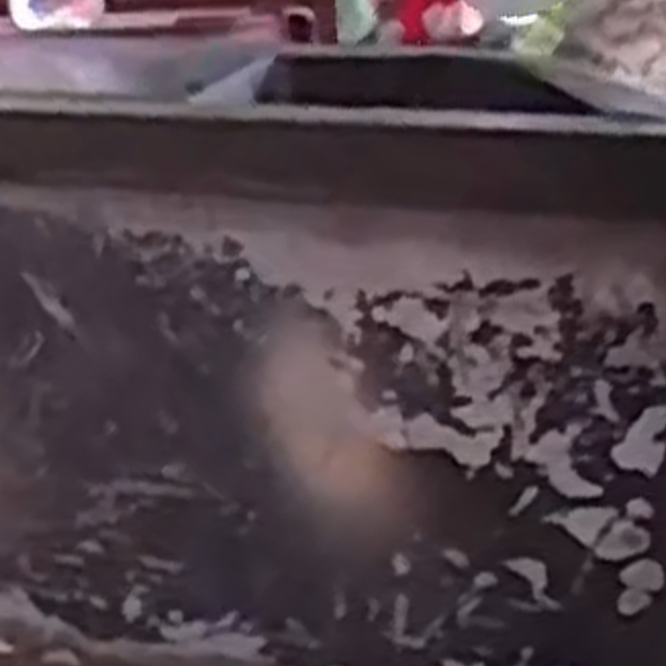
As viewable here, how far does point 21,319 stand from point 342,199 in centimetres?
12.4

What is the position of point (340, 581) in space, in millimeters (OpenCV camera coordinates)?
(2, 85, 527)

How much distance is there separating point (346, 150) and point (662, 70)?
0.797 metres

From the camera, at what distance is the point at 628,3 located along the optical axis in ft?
3.885

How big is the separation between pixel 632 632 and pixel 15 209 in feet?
0.813

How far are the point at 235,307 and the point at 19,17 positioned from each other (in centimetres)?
61.9

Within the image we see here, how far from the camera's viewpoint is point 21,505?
56.1 centimetres

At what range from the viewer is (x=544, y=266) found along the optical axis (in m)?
0.463

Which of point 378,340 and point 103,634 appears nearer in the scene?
point 378,340

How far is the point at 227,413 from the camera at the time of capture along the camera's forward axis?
0.516 meters

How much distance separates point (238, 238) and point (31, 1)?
613 millimetres

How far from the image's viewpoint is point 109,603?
56.9 centimetres

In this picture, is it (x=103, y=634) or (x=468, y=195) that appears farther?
(x=103, y=634)

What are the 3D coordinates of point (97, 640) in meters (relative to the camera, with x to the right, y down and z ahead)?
(-0.089, 0.116, 0.579)

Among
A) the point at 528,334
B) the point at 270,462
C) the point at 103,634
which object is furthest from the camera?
the point at 103,634

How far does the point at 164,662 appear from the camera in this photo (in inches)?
22.53

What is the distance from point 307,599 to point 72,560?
93mm

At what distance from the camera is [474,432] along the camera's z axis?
1.596ft

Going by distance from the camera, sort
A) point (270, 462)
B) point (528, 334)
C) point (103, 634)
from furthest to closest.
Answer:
point (103, 634), point (270, 462), point (528, 334)

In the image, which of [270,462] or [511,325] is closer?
[511,325]

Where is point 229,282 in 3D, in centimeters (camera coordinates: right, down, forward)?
(-3.3, -1.6, 49.8)

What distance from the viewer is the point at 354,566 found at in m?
0.522

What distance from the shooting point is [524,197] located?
1.522ft
